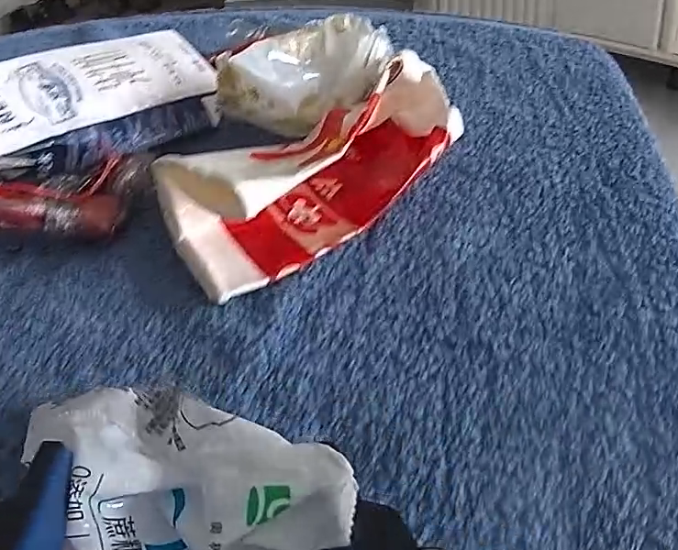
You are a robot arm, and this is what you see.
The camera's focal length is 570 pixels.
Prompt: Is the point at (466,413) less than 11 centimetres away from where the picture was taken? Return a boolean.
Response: False

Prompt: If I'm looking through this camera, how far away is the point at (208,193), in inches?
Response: 7.2 inches.

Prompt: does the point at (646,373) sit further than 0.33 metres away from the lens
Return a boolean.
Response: False

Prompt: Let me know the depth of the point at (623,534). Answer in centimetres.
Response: 12.6 centimetres.

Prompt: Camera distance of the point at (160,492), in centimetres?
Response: 10.4 centimetres.

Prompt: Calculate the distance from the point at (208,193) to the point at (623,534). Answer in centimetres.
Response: 16.4 centimetres.

